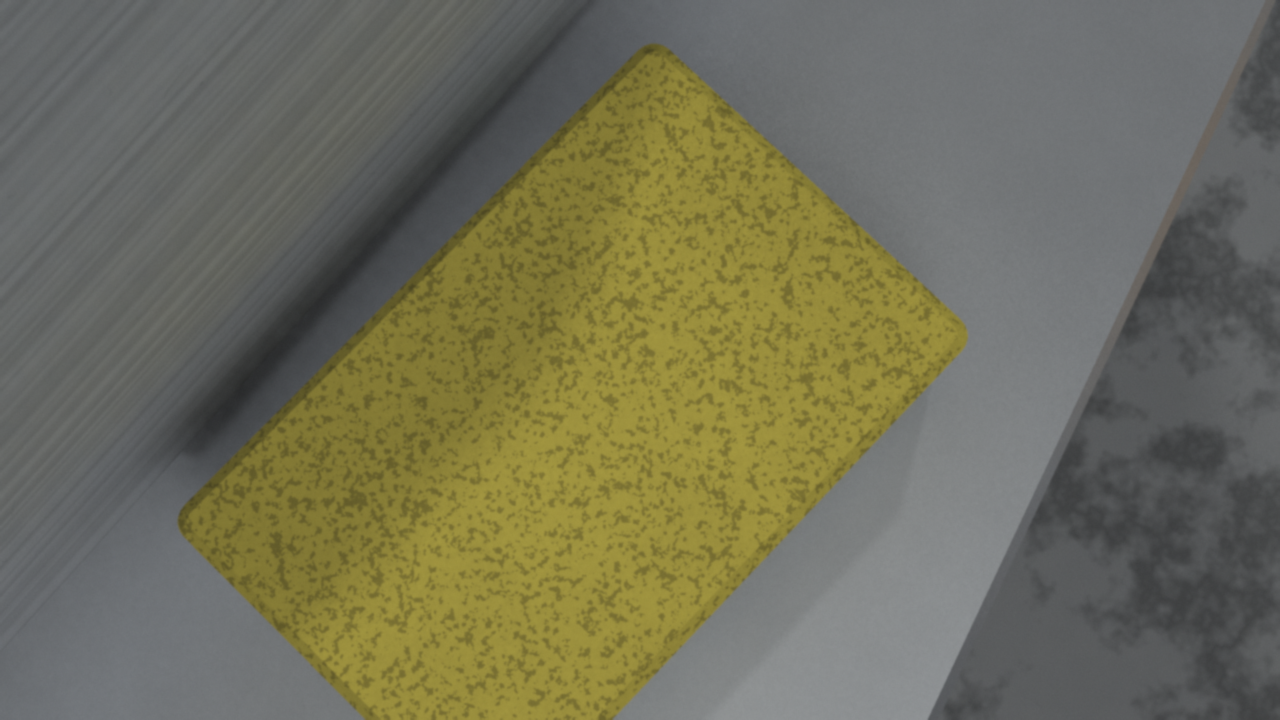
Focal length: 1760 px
Say whether the sponge at x=576, y=419 is located less than 500 millimetres from the camera that shot this. (yes/no)
yes
Which is further into the scene, the point at x=279, y=120 or the point at x=1023, y=368? Answer in a sentence.
Of the two, the point at x=279, y=120 and the point at x=1023, y=368, the farther is the point at x=1023, y=368.
Do you think the point at x=1097, y=369 or the point at x=177, y=286 is closer to the camera? Answer in a sentence.
The nearer to the camera, of the point at x=1097, y=369 and the point at x=177, y=286, is the point at x=177, y=286.
So how far away from us is the point at x=873, y=326 in this picture in millimetres? Answer in a sentence.
The scene depth at the point at x=873, y=326 is 276 millimetres.
Looking at this photo, what's the depth of the point at x=317, y=603 in millimetres? Answer in a sentence.
The point at x=317, y=603 is at a depth of 270 millimetres.
Estimate depth: the point at x=606, y=709. (in millimetres) Answer in a sentence.
The camera is separated from the point at x=606, y=709 by 268 millimetres.
